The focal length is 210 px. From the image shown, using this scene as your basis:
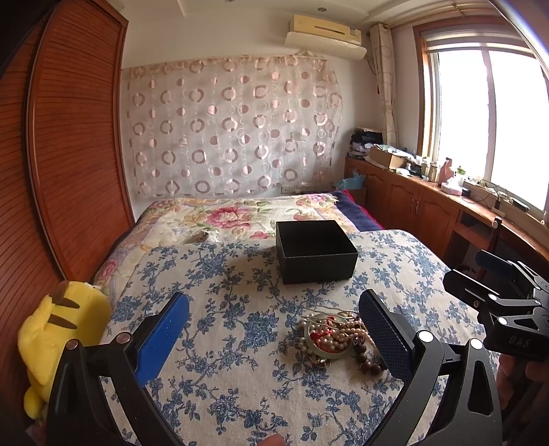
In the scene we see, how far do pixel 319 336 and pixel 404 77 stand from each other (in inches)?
97.66

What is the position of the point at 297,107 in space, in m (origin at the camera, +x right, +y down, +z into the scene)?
(0.237, -1.283, 1.879)

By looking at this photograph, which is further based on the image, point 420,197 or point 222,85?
point 222,85

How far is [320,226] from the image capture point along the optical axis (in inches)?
17.08

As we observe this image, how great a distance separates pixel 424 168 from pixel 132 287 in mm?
2096

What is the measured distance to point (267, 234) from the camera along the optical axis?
1.071 m

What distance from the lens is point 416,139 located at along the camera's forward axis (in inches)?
62.29

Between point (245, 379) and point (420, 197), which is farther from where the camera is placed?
point (420, 197)

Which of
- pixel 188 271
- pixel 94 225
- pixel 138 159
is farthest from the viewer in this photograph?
pixel 138 159

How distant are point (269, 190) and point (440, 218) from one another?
168.4 centimetres

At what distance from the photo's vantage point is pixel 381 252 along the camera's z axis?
0.430 metres

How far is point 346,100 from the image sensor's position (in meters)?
1.917

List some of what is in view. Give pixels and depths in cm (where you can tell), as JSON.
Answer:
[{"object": "yellow plush toy", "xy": [58, 329]}, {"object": "wooden wardrobe", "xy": [68, 154]}, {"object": "floral quilt", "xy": [247, 212], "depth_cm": 132.1}]

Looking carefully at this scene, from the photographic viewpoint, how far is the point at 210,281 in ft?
1.154

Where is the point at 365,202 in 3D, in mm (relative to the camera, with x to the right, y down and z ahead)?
(922, -313, 1968)

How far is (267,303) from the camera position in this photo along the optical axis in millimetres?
313

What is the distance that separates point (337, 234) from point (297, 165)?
6.241 feet

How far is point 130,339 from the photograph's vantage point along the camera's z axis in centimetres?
6.0
